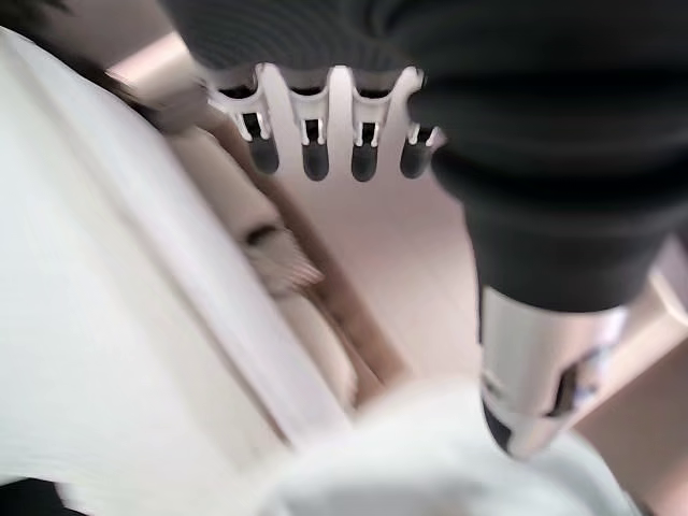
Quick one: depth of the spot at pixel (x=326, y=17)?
7 centimetres
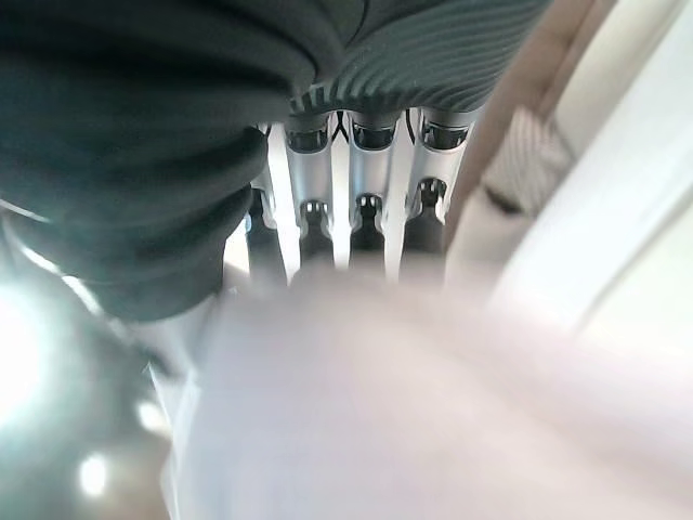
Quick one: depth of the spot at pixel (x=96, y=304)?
8 centimetres
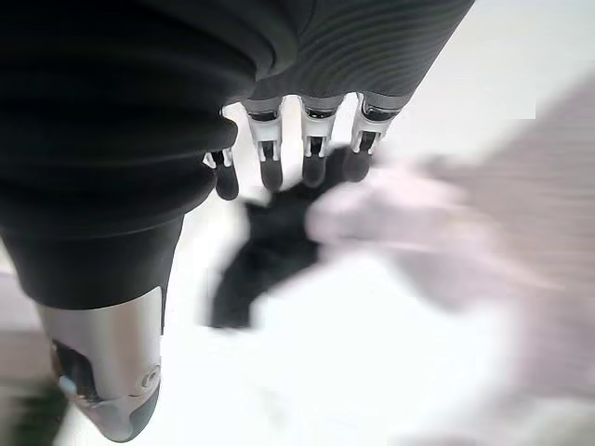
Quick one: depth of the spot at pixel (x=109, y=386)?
7 centimetres
